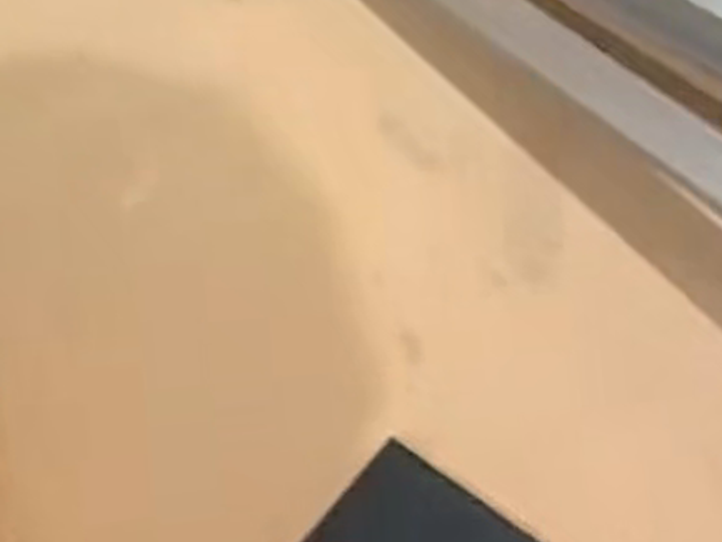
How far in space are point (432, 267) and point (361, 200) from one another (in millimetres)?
61

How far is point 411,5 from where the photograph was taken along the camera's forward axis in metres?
0.780

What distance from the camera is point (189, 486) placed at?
652 mm

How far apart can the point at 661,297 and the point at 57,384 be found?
35.4 cm

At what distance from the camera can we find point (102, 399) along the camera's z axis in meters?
0.686

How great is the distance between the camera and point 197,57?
2.629 feet

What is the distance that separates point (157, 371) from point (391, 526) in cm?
18.2

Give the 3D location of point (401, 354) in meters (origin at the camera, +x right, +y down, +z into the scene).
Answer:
(0.026, 0.049, 0.666)

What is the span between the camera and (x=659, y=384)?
637 millimetres

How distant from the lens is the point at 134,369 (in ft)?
2.282

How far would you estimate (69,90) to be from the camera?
815 mm

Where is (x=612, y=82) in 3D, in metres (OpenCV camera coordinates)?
(0.160, -0.120, 0.702)

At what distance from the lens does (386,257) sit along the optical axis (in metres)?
0.687

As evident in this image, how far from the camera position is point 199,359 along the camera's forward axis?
2.279 feet

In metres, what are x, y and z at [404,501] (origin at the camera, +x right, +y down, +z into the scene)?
(0.025, 0.122, 0.603)
